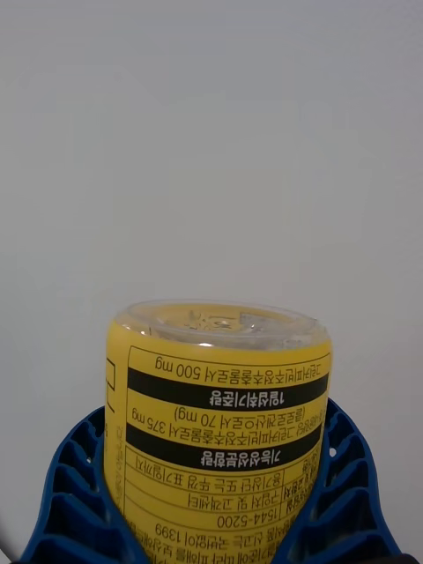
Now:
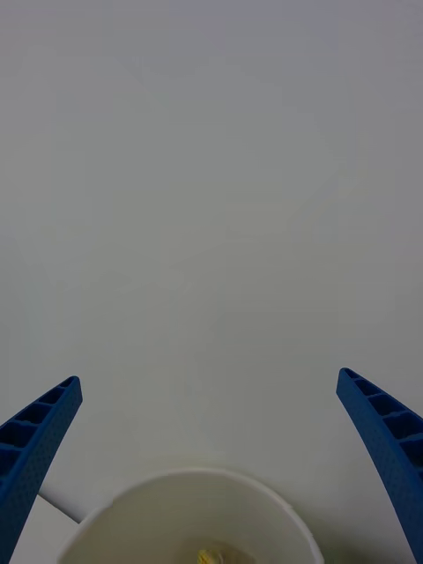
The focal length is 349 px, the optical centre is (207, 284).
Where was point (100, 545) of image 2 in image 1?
out of view
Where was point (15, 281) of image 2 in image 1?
[20, 326]
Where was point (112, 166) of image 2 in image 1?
[144, 207]
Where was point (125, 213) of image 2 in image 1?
[155, 264]
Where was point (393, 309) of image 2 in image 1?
out of view
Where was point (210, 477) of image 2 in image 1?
out of view
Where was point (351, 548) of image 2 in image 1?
out of view
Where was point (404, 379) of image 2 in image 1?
out of view
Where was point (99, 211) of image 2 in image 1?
[124, 257]
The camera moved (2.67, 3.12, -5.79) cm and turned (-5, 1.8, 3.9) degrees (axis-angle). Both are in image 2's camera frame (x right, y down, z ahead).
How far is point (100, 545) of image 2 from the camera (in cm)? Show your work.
Match in image 1: out of view, so can't triangulate
Depth by eye ≈ 30.1 cm
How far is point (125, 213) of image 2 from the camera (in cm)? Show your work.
Match in image 1: (155, 264)
Lens distortion: small
Corrected for the turn = (155, 264) rotated by (5, -1.8, -3.9) degrees = (141, 237)
Disparity in y = 237 − 213 = 24 px
Pixels from centre = 237 − 284 = -47 px
Depth = (focal length × move down − pixels from centre × move ahead) / disparity = (349 × 3.12 − (-47) × (-5.79)) / 24 = (1088.88 − 272.13) / 24 = 816.75 / 24 = 34.0 cm
